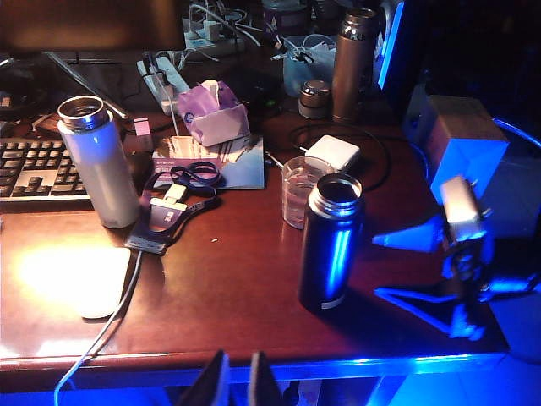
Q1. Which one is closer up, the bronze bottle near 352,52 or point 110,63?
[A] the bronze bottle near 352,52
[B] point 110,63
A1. [A]

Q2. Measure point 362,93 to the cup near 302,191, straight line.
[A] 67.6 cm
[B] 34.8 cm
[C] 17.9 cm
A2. [B]

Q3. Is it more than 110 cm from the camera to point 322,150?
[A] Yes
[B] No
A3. [B]

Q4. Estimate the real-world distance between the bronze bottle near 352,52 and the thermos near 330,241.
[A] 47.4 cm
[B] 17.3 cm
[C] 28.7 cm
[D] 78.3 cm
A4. [A]

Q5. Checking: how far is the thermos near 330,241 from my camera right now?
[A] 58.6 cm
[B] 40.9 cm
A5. [B]

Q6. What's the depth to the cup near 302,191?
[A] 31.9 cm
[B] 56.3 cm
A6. [B]

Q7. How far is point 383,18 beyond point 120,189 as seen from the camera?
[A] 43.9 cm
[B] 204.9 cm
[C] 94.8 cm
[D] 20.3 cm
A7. [A]

